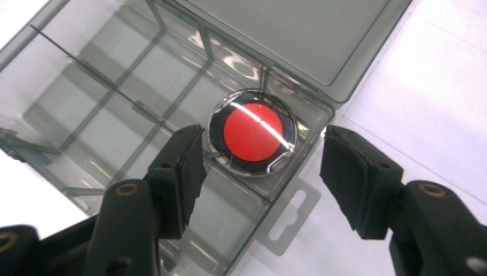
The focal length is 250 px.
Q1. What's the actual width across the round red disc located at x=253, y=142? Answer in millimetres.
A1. 39

